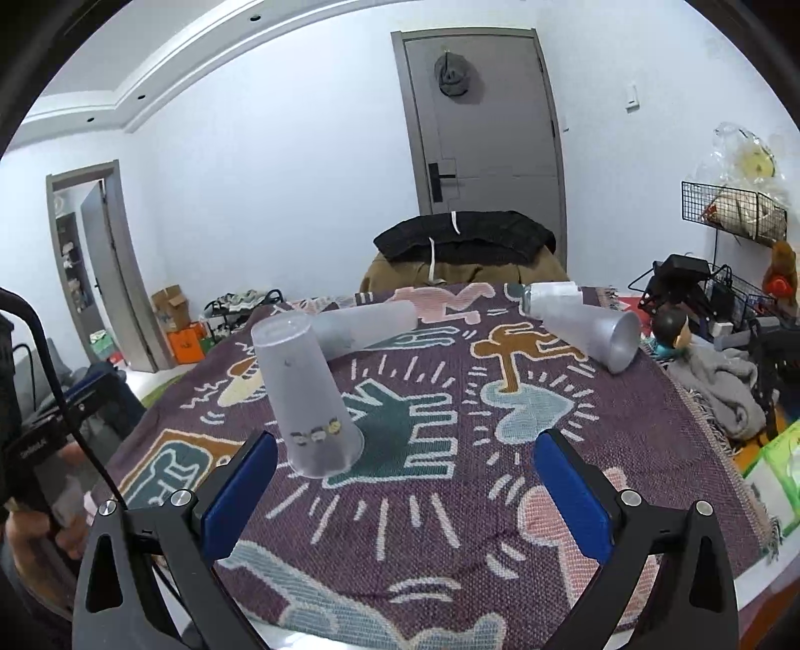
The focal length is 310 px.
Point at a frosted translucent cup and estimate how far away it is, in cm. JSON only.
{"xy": [343, 332], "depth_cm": 46.2}
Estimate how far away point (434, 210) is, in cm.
168.2
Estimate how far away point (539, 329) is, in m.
0.483
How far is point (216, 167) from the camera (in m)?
1.636
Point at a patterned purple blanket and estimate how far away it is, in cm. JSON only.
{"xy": [440, 542], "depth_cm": 20.5}
